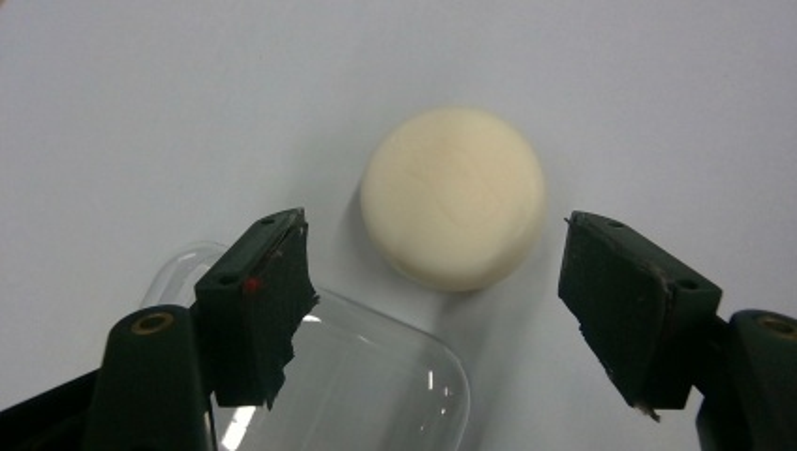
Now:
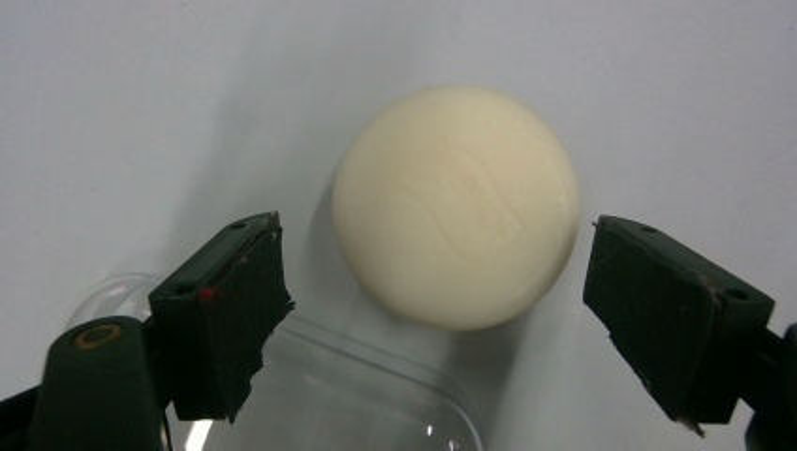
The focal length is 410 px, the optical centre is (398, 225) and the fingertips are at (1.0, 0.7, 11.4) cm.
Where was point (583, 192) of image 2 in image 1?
[553, 192]
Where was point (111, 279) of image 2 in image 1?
[187, 246]
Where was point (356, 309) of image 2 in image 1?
[378, 276]
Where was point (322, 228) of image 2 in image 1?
[355, 209]
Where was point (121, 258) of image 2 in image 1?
[196, 231]
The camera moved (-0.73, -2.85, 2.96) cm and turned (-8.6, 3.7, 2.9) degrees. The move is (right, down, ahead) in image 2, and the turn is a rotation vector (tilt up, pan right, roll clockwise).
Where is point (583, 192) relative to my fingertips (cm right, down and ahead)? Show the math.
Same point in image 1: (553, 192)
Lens distortion: small
With the camera's turn undone = (553, 192) rotated by (8.6, -3.7, -2.9) degrees = (523, 123)
Shift in y = 123 - 192 = -69 px
Pixels from centre = 123 - 225 = -102 px
Depth = (focal length × move down - pixels from centre × move ahead) / shift = (410 × (-2.85) - (-102) × 2.96) / (-69) = (-1168.5 - (-301.92)) / (-69) = -866.58 / (-69) = 12.6 cm
Right of the camera = (x - centre x) × depth / focal length = (583 - 398) × 12.6 / 410 = 5.7 cm
Down from the camera = (y - centre y) × depth / focal length = (192 - 225) × 12.6 / 410 = -1.0 cm
Offset = (right, down, depth) - fingertips = (5.7, -1.0, 12.6) - (1.0, 0.7, 11.4) = (4.7, -1.7, 1.2) cm
Between the fingers? no
